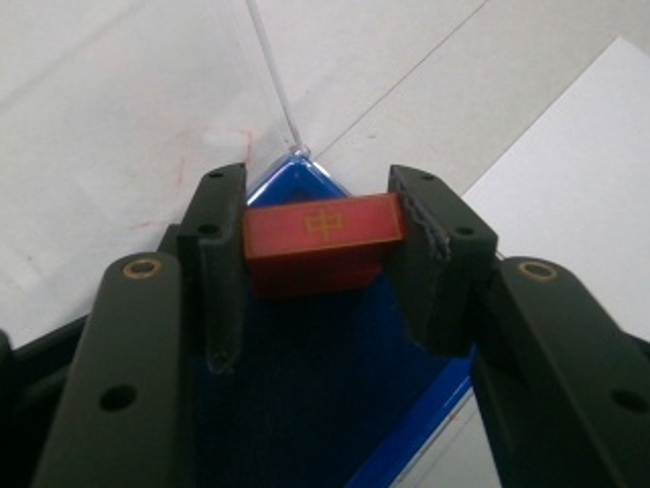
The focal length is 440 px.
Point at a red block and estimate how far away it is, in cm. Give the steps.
Position in the image: (317, 242)
Opposite edges: (247, 256), (402, 235)
Apparent size = √((402 − 247)² + (256 − 235)²) = 156 px
True size ≈ 3.5 cm
Distance = focal length × true size / apparent size = 440 × 3.5 / 156 = 9.9 cm
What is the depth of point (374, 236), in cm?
9.9
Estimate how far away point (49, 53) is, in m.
0.164
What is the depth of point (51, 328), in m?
0.136
